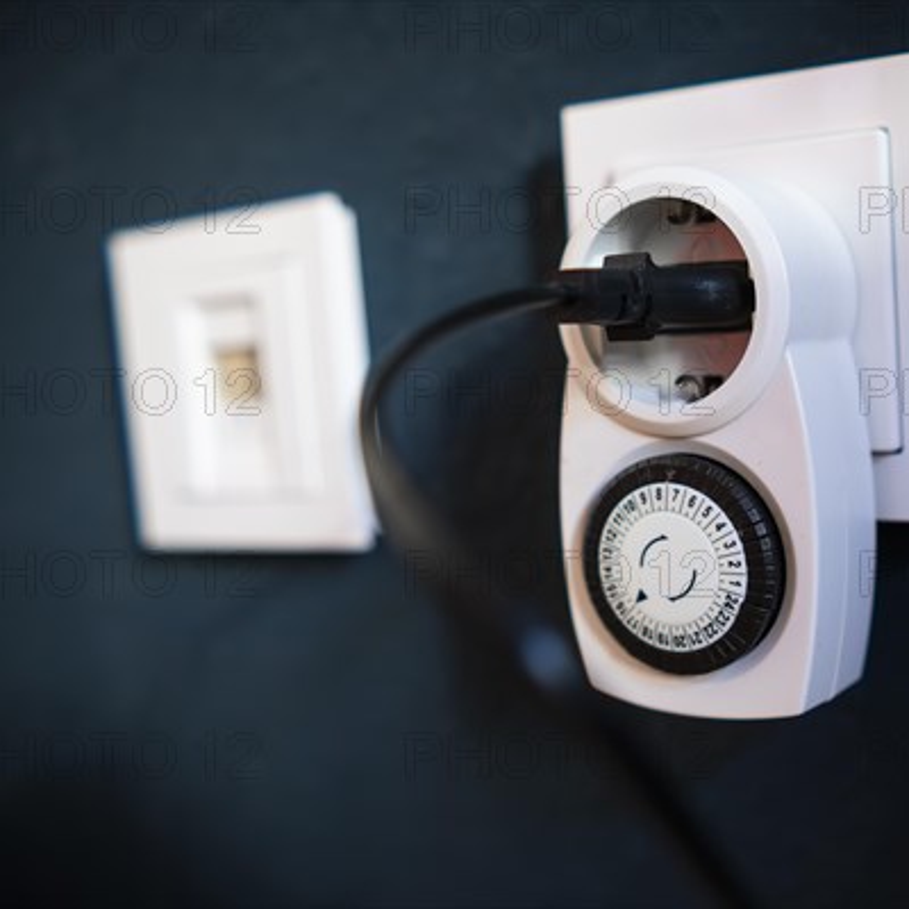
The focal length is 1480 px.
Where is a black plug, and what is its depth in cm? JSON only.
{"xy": [657, 296], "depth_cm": 31.8}
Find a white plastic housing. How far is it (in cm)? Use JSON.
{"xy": [735, 430], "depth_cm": 31.9}
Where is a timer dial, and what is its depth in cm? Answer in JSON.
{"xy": [685, 564], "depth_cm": 31.9}
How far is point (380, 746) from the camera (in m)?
0.45
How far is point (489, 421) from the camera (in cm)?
41.5
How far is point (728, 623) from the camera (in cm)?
31.6
